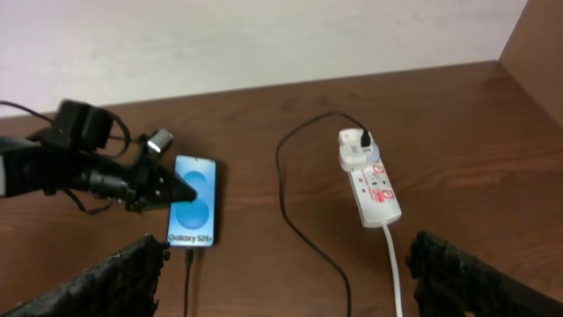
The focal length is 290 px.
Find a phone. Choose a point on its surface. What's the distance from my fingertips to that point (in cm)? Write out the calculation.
Where the fingertips would meet: at (278, 262), depth ≈ 9.5 cm
Phone: at (192, 214), depth ≈ 47.2 cm
Forward = object depth − fingertip depth = 47.2 − 9.5 = 37.7 cm
Right of the fingertips ≈ -14.3 cm
Down from the fingertips ≈ 6.0 cm
Straight-line distance = √(forward² + right² + down²) = √(37.7² + (-14.3)² + 6.0²) = 40.8 cm
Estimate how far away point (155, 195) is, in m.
0.436
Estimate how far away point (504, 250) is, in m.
0.423
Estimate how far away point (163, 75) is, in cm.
69.5
